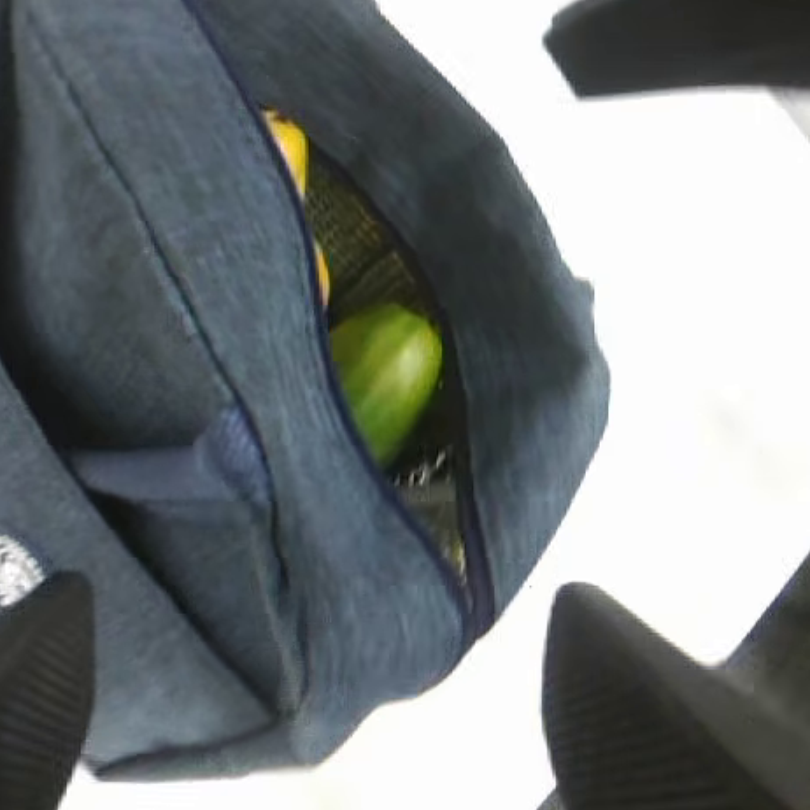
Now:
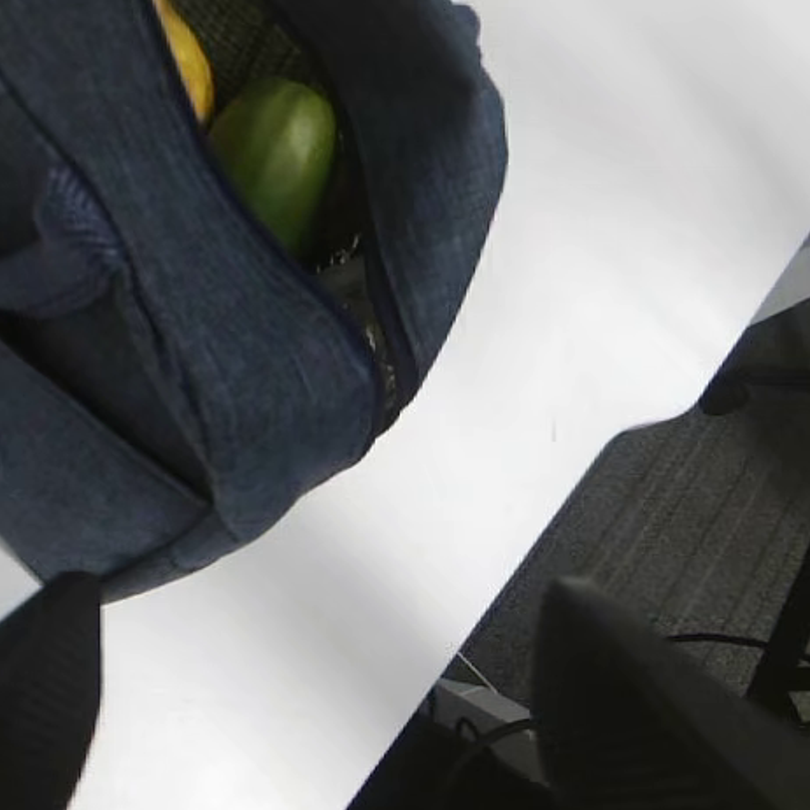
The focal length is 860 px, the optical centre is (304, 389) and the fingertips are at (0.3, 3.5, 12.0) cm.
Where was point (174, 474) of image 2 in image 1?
[246, 683]
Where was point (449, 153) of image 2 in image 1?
[554, 411]
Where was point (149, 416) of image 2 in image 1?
[237, 626]
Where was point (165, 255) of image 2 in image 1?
[300, 494]
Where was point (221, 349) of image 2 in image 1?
[336, 595]
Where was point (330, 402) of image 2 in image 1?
[423, 647]
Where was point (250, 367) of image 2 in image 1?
[359, 614]
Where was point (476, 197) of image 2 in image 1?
[574, 457]
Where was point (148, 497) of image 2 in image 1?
[210, 698]
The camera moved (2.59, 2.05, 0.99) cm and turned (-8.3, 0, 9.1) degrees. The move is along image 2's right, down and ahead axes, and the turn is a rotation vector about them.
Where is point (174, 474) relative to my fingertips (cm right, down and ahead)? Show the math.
Match in image 1: (246, 683)
Lens distortion: small
With the camera's turn undone = (246, 683) rotated by (8.3, 0, -9.1) degrees = (284, 555)
Shift in x = 284 - 174 = 110 px
Pixels from centre = 284 - 304 = -20 px
Depth = (focal length · move right - pixels from centre · move ahead) / shift = (860 · 2.59 - (-20) · 0.99) / 110 = (2227.4 - (-19.8)) / 110 = 2247.2 / 110 = 20.4 cm
Right of the camera = (x - centre x) · depth / focal length = (174 - 304) · 20.4 / 860 = -3.1 cm
Down from the camera = (y - centre y) · depth / focal length = (474 - 389) · 20.4 / 860 = 2.0 cm
Offset = (right, down, depth) - fingertips = (-3.1, 2.0, 20.4) - (0.3, 3.5, 12.0) = (-3.4, -1.5, 8.4) cm
Would closing now pinch that exact spot? no
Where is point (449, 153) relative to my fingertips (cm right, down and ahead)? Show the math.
Match in image 1: (554, 411)
Lens distortion: small
With the camera's turn undone = (554, 411) rotated by (8.3, 0, -9.1) degrees = (547, 246)
Shift in x = 547 - 449 = 98 px
Pixels from centre = 547 - 304 = 243 px
Depth = (focal length · move right - pixels from centre · move ahead) / shift = (860 · 2.59 - 243 · 0.99) / 98 = (2227.4 - 240.57) / 98 = 1986.83 / 98 = 20.3 cm
Right of the camera = (x - centre x) · depth / focal length = (449 - 304) · 20.3 / 860 = 3.4 cm
Down from the camera = (y - centre y) · depth / focal length = (153 - 389) · 20.3 / 860 = -5.6 cm
Offset = (right, down, depth) - fingertips = (3.4, -5.6, 20.3) - (0.3, 3.5, 12.0) = (3.1, -9.1, 8.3) cm
Would closing now pinch that exact spot? no
